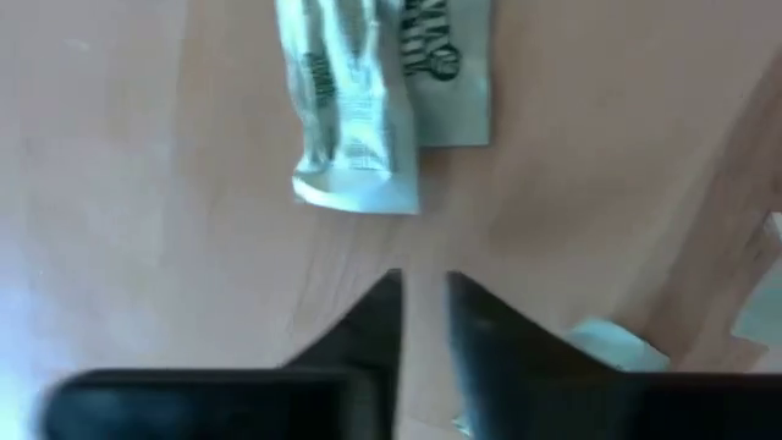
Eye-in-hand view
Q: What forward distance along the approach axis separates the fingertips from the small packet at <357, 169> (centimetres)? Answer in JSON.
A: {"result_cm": 0.5}
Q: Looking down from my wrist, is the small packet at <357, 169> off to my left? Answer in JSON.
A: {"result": true}
